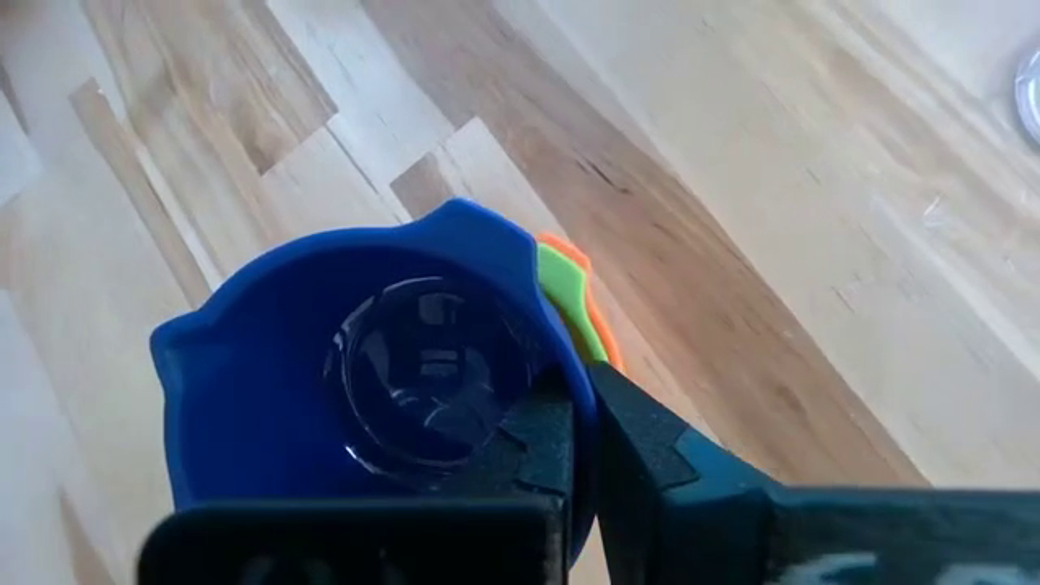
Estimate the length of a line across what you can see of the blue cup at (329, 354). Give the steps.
Physical span ≈ 7.6 cm
Edges: (154, 333), (591, 387)
Apparent span = √((591 - 154)² + (387 - 333)²) = 440 px
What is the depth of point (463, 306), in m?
0.12
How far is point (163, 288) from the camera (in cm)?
22.4
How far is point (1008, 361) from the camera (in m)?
0.16
